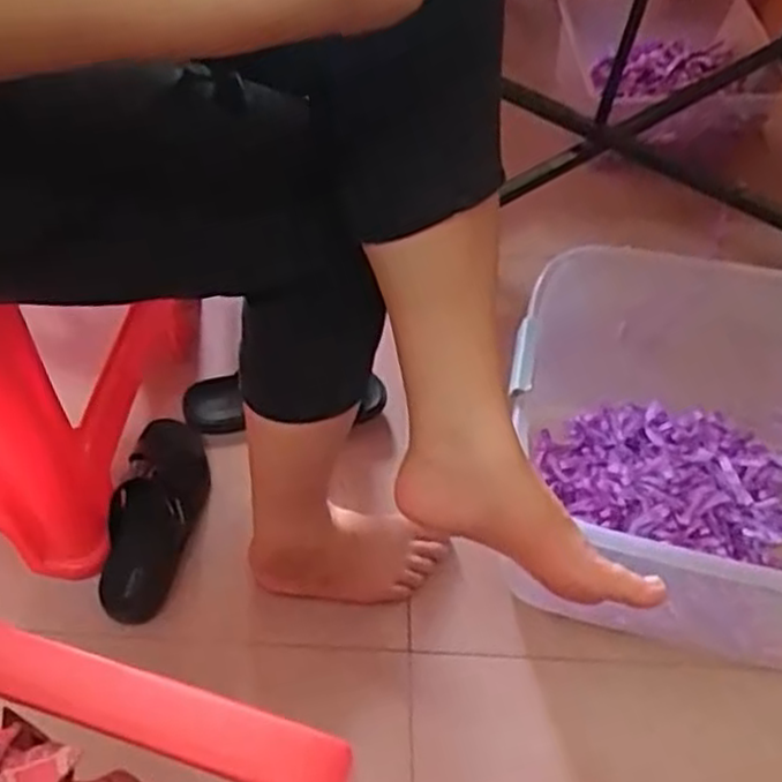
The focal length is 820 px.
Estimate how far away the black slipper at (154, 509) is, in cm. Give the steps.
Opposite edges: (188, 425), (110, 618)
Real span across the line of sight: about 24.3 cm
Apparent span = sqrt((188 - 110)^2 + (618 - 425)^2) = 208 px
Depth = focal length * real span / apparent span = 820 * 24.3 / 208 = 95.8 cm
